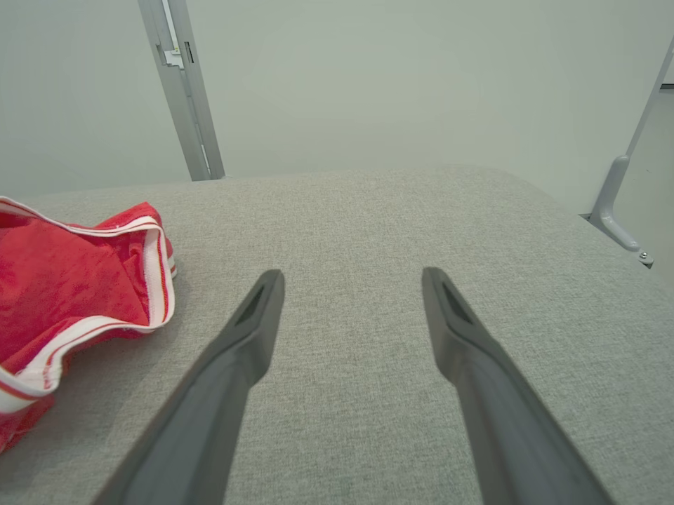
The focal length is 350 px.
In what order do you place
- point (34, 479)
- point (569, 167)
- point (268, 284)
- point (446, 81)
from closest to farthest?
1. point (268, 284)
2. point (34, 479)
3. point (446, 81)
4. point (569, 167)

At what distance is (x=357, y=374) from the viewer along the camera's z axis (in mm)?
203

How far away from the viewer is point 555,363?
8.23 inches

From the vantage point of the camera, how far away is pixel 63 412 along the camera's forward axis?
0.610 ft

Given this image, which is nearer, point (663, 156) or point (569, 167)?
point (569, 167)

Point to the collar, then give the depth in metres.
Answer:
[39, 280], 0.186 metres

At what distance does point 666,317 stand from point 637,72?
0.774 m

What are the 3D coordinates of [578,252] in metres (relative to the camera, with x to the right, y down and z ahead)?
(0.218, 0.000, 0.306)

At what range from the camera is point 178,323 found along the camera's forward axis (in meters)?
0.233

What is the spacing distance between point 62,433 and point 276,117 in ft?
2.145

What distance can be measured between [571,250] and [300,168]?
58.6cm

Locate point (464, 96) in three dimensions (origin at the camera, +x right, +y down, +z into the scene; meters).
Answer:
(0.269, -0.330, 0.722)

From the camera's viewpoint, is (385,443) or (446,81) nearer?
(385,443)

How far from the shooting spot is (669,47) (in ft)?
2.262

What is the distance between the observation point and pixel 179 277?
27.0cm

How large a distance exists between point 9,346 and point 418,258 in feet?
0.877

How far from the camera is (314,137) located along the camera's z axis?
74.3cm

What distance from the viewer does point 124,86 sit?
2.092 ft
